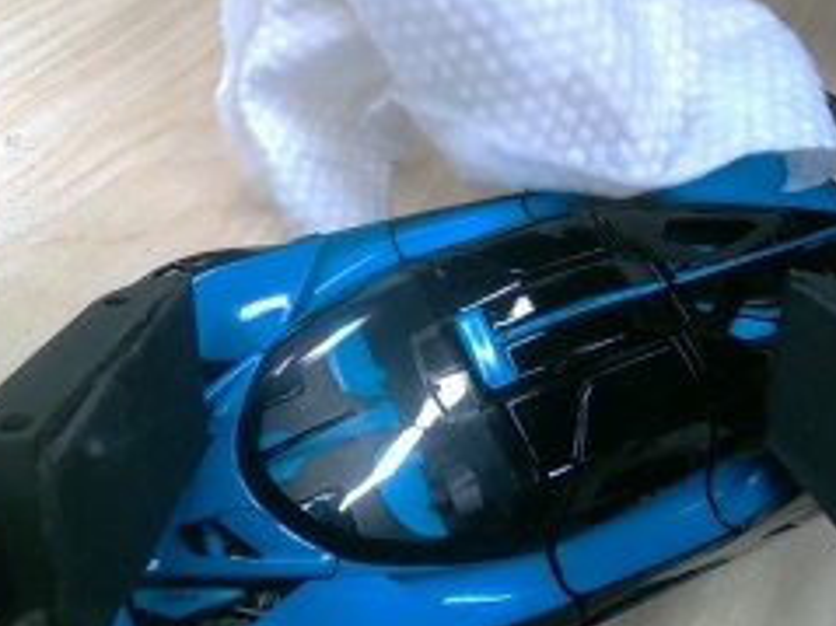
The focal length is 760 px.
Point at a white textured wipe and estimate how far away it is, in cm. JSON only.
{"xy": [442, 8], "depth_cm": 11.8}
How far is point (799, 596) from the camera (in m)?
0.12
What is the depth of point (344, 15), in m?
0.13
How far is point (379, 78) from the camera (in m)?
0.14
